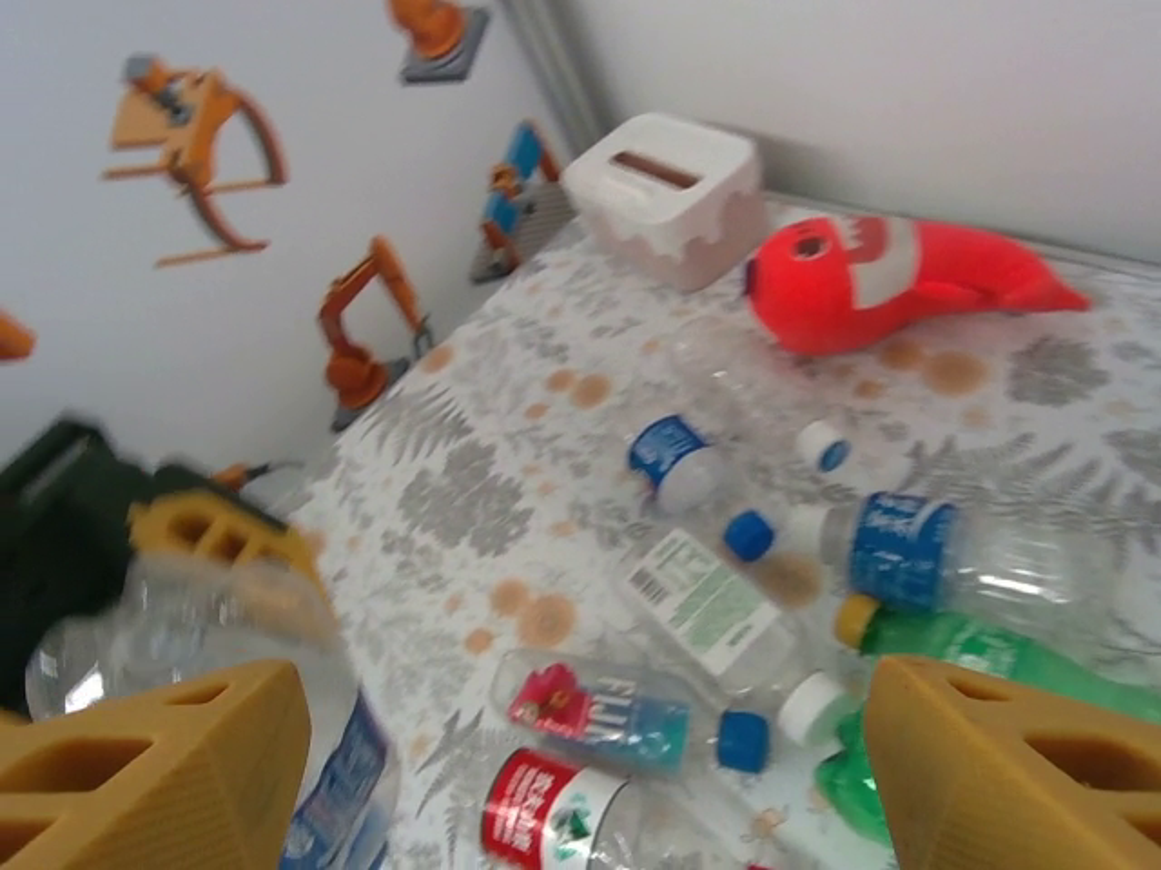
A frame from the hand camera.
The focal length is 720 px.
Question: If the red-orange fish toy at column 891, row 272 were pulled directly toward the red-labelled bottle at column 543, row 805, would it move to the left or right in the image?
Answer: left

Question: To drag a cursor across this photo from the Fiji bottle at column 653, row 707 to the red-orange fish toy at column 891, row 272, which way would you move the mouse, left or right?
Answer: right

